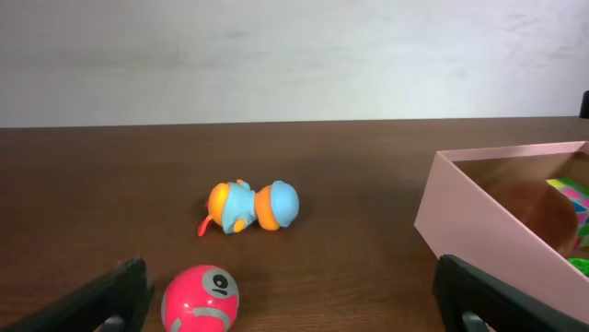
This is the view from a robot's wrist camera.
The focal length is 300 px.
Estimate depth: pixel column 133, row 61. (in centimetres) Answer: Close to 54.3 centimetres.
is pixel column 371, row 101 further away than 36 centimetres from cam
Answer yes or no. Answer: Yes
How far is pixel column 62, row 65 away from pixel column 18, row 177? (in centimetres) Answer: roughly 22.2 centimetres
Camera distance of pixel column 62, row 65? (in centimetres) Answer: I'd estimate 53.4 centimetres.
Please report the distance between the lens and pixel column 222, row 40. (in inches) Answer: About 21.2 inches.
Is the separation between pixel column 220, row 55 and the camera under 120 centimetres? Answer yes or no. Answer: Yes
